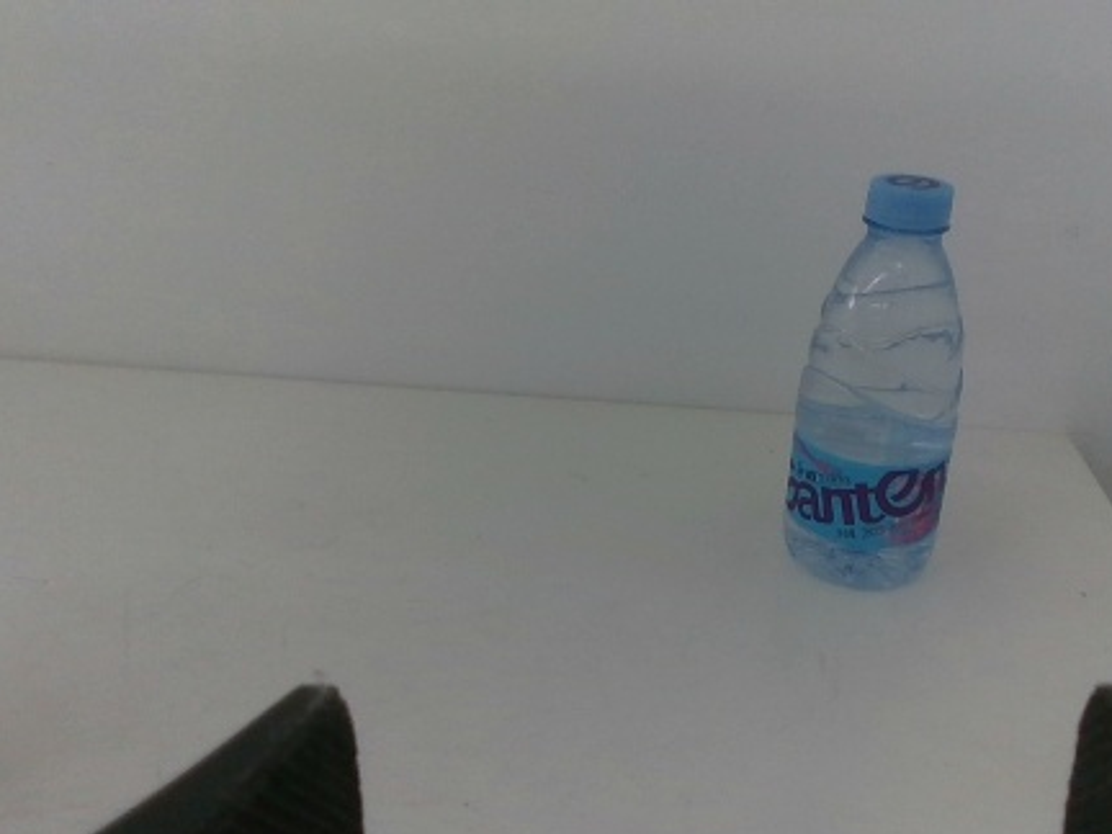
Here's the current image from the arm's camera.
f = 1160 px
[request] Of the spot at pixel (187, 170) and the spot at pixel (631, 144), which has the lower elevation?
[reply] spot at pixel (187, 170)
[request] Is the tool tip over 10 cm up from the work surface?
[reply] Yes
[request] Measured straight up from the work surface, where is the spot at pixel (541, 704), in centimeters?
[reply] 0.0
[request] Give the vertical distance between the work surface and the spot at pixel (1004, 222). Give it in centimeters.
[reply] 11.9
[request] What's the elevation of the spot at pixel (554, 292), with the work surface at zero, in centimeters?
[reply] 5.5
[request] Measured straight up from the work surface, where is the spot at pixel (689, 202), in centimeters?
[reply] 11.2
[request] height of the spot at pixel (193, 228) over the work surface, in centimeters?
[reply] 6.8
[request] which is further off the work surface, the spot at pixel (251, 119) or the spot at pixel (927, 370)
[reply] spot at pixel (251, 119)
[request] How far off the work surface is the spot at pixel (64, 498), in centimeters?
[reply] 0.0
